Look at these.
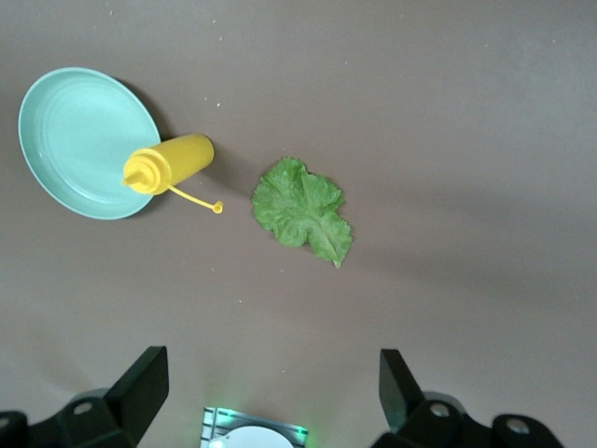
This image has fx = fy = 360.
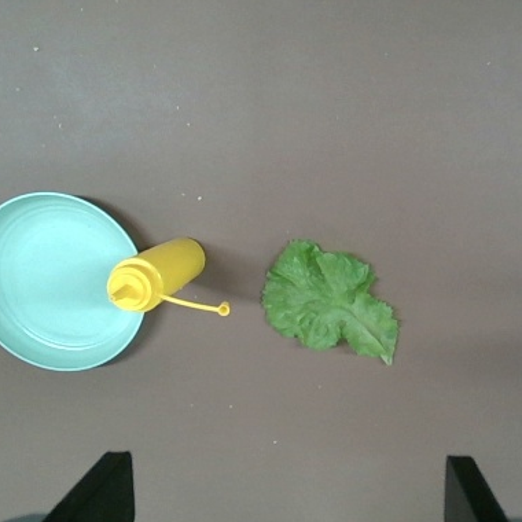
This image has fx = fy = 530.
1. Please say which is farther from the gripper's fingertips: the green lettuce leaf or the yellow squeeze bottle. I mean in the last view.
the green lettuce leaf
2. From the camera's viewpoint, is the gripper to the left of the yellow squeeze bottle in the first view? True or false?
false
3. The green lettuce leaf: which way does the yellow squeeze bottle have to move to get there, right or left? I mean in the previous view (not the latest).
right
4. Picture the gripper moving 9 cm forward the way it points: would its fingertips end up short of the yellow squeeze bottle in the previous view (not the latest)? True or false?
true
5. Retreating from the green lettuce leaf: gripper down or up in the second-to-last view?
down
